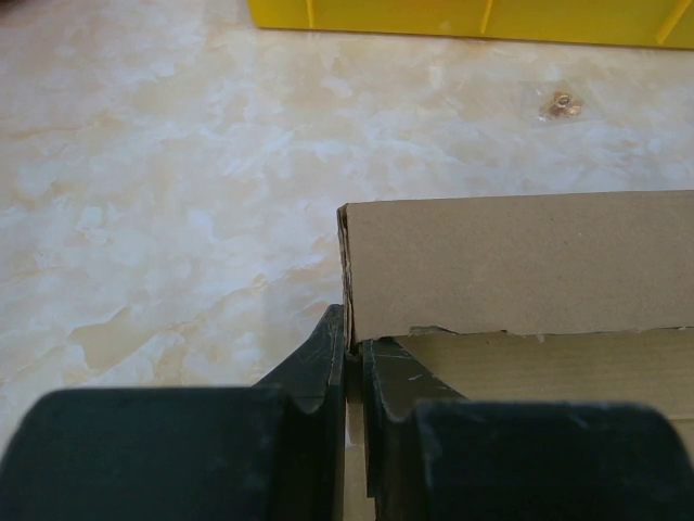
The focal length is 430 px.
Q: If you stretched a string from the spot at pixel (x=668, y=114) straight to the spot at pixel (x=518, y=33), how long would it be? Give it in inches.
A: 4.5
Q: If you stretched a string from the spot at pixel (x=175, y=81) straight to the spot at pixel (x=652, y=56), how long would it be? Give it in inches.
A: 13.6
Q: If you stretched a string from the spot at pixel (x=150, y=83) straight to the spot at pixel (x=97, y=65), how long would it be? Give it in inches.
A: 1.9
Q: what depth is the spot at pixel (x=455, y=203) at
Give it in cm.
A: 13.1
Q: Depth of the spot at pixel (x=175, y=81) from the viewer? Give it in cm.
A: 29.9
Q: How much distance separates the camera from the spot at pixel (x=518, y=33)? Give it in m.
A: 0.305
